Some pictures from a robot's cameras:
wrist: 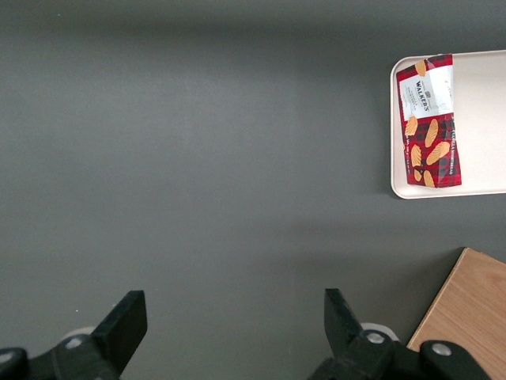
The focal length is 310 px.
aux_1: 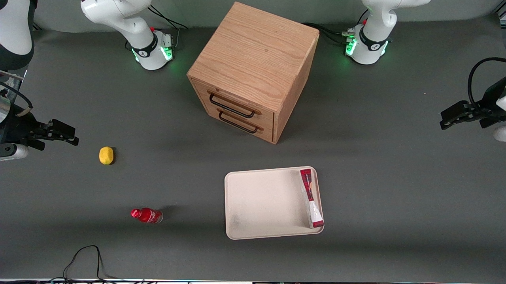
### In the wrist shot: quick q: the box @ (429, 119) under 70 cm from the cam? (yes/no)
Yes

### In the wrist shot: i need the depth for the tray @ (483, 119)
58.3 cm

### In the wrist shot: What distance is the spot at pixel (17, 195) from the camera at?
62.3 cm

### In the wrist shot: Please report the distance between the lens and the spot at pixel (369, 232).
61.8 cm

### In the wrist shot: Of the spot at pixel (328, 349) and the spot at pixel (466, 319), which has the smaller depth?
The spot at pixel (466, 319)

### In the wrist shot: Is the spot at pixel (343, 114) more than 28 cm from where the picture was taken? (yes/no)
Yes

